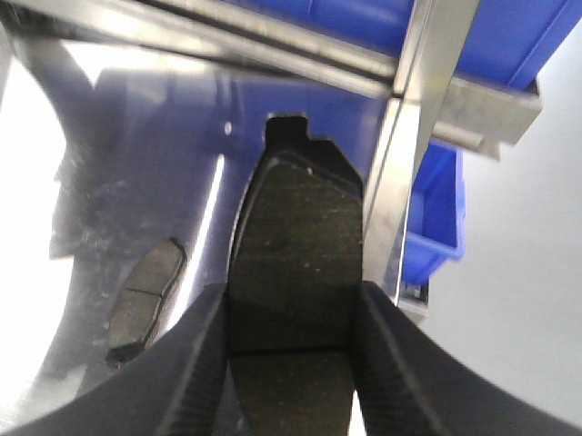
What is the direct line distance between the surface at x=365, y=147 and the surface at x=542, y=326, in inches? Format: JSON

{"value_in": 47.4}

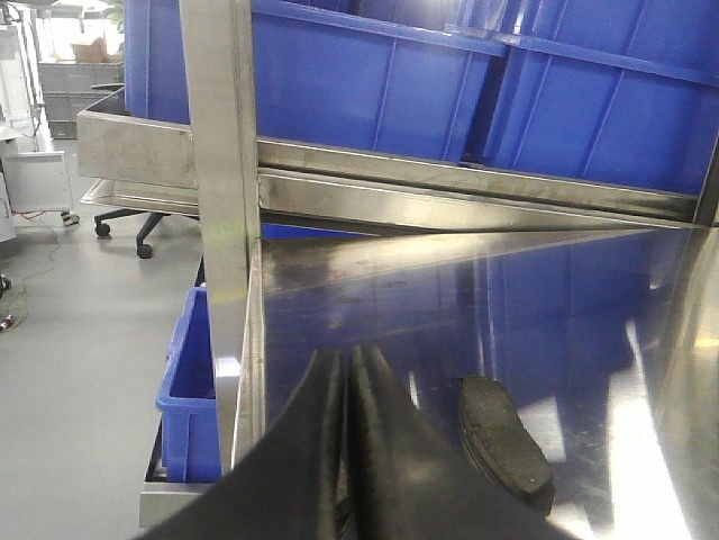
What is the direct line distance between the surface at x=572, y=134 and the surface at x=709, y=27, in inches? Format: JSON

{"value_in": 8.1}

